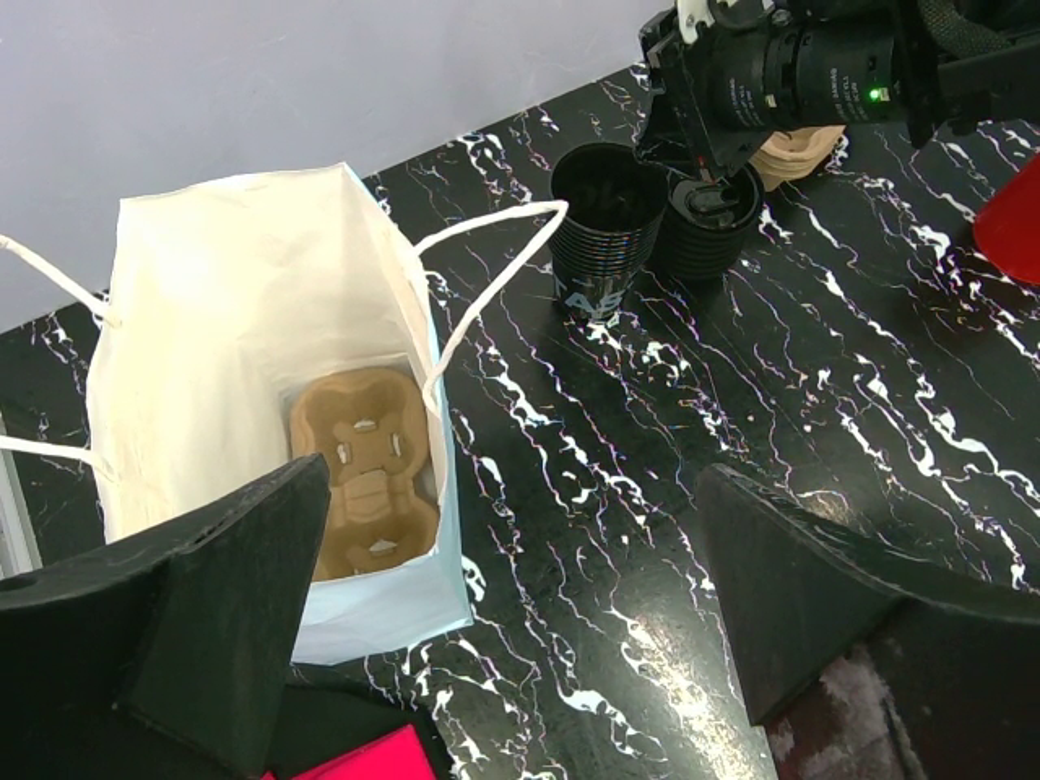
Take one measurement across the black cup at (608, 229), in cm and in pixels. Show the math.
Real size ≈ 14.9 cm
Edge pixels: (606, 316), (610, 144)
Size in the image = √((610 - 606)² + (316 - 144)²) = 172 px
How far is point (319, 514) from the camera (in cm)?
14.3
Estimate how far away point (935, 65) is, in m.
0.283
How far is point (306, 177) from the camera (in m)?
0.319
